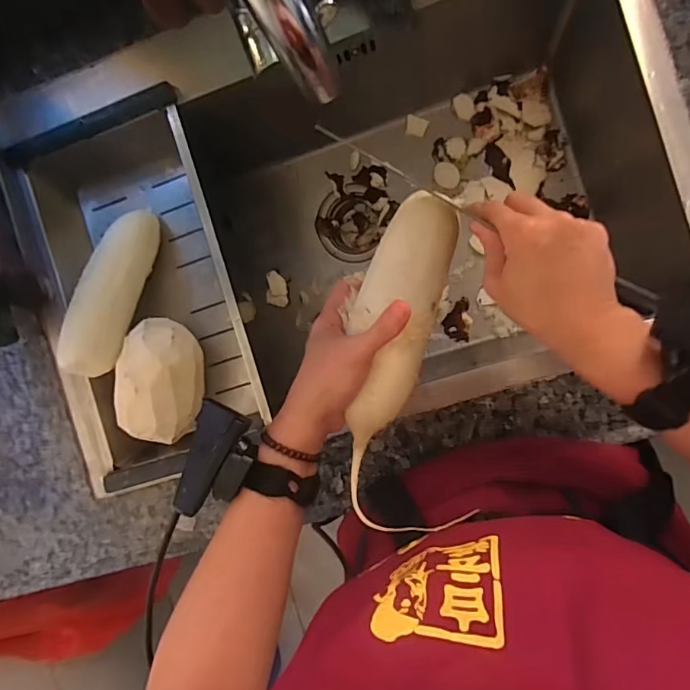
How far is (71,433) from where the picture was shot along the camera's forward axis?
0.553 meters

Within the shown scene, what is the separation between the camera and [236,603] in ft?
1.073

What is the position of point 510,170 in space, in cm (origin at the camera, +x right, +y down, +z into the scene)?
(22.1, -23.2, 62.7)

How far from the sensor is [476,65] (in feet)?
2.085

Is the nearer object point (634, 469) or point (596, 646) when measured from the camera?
point (596, 646)

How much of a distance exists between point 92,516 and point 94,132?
0.412m

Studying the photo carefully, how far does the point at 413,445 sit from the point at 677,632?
300mm

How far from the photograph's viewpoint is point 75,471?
1.809ft

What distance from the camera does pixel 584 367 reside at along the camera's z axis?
0.301m

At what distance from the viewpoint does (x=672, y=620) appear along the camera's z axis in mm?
187

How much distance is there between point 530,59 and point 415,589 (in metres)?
0.659

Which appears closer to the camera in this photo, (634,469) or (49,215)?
(634,469)

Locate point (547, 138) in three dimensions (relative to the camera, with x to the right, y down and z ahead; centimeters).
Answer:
(26.6, -27.1, 61.4)

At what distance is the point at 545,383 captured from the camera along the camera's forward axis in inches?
17.73

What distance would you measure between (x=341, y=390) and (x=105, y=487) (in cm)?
34.0

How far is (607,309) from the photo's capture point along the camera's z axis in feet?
0.972

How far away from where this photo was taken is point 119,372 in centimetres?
51.1

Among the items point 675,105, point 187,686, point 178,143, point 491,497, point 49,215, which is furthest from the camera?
point 49,215

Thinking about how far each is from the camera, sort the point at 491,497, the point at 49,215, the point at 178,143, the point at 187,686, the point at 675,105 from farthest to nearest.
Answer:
the point at 49,215 → the point at 178,143 → the point at 675,105 → the point at 491,497 → the point at 187,686

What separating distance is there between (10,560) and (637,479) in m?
0.649

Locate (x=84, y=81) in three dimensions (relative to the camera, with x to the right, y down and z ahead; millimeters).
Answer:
(-278, -284, 535)

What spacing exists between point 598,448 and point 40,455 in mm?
579
